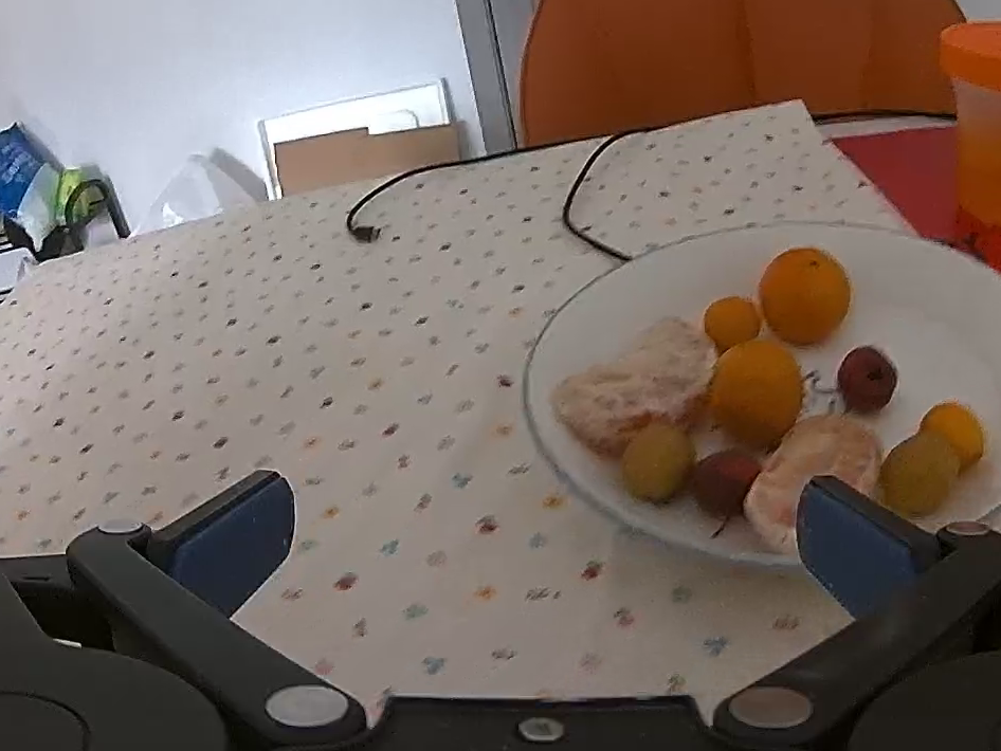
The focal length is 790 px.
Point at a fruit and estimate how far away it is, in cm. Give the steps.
Location: (752, 391)
Edges: (723, 433), (789, 352)
Size in pixels = sqrt((789 - 723)^2 + (433 - 352)^2) = 104 px
Physical size ≈ 3.7 cm
Distance = focal length * physical size / size in pixels = 790 * 3.7 / 104 = 28.1 cm
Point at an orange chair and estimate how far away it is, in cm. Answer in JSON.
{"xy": [742, 16], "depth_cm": 75.3}
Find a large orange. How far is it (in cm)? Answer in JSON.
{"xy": [805, 296], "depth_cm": 31.3}
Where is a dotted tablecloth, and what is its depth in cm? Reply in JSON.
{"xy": [308, 354], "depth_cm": 39.7}
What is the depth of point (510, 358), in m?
0.364
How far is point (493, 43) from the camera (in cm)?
167.3
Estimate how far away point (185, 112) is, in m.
1.732
